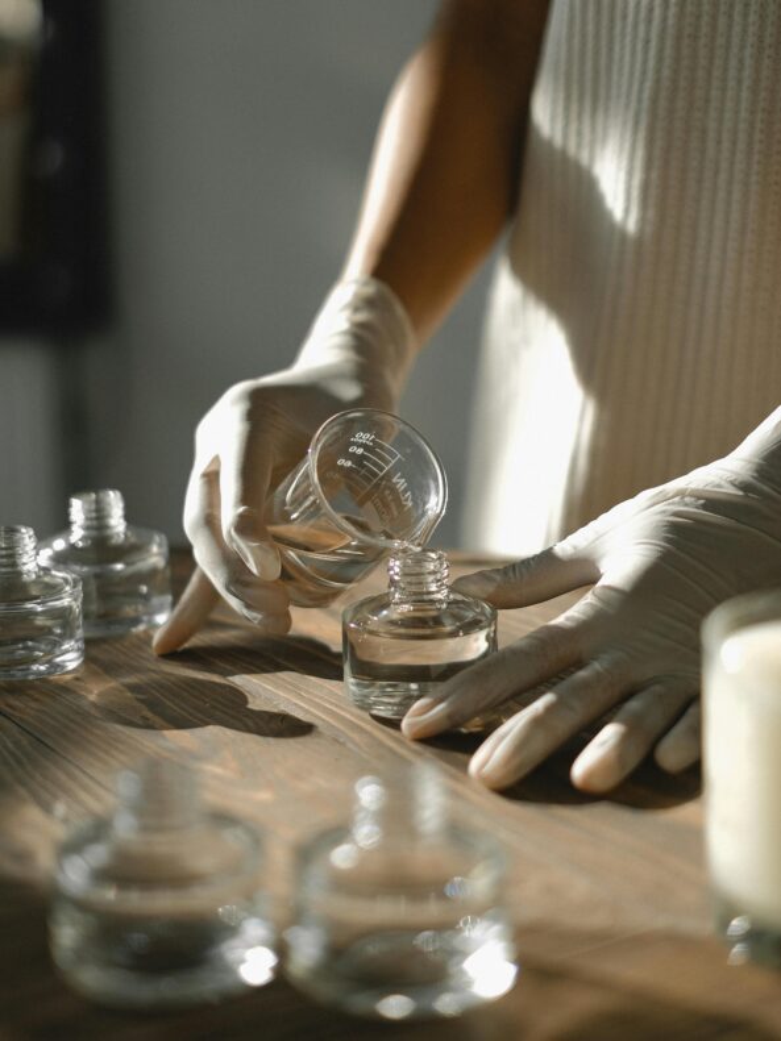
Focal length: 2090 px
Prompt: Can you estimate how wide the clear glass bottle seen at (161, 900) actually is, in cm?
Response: 6.5

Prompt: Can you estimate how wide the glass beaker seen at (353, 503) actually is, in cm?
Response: 5.7

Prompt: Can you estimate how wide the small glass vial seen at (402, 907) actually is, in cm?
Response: 6.3

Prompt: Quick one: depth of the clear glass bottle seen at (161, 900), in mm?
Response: 554

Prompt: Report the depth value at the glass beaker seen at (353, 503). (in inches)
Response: 32.2

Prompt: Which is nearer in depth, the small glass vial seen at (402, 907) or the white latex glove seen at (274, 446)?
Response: small glass vial

